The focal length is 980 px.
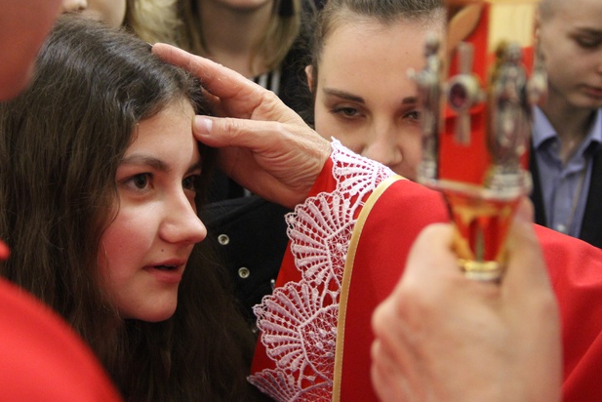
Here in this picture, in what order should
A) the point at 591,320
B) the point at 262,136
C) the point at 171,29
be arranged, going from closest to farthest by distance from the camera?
the point at 591,320, the point at 262,136, the point at 171,29

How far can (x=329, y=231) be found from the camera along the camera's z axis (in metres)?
1.85

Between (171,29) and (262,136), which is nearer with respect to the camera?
(262,136)

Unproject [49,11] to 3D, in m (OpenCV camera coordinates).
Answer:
(-0.26, -0.20, 1.01)

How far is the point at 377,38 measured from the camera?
2.29 meters

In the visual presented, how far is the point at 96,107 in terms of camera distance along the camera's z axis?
5.83ft

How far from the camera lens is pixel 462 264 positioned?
0.97m

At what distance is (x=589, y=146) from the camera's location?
10.5 feet

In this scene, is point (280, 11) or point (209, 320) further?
point (280, 11)

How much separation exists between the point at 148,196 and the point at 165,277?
0.15 metres

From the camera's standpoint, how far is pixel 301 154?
1.91 meters

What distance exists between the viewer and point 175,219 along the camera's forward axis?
1.79m

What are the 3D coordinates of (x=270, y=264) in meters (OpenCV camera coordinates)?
(-0.07, 0.15, 2.25)

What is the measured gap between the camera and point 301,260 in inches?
73.3

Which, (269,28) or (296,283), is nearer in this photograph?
(296,283)

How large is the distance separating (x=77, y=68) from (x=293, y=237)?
1.69 ft

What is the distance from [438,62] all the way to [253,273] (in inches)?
53.6

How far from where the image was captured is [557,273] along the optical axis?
1684mm

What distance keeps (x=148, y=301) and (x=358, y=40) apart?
34.4 inches

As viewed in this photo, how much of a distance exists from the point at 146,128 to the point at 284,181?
12.4 inches

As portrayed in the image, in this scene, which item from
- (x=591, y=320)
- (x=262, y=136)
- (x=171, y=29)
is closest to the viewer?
(x=591, y=320)

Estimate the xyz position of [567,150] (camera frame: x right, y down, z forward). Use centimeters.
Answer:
(87, -16, 321)

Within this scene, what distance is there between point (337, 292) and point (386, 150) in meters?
0.55
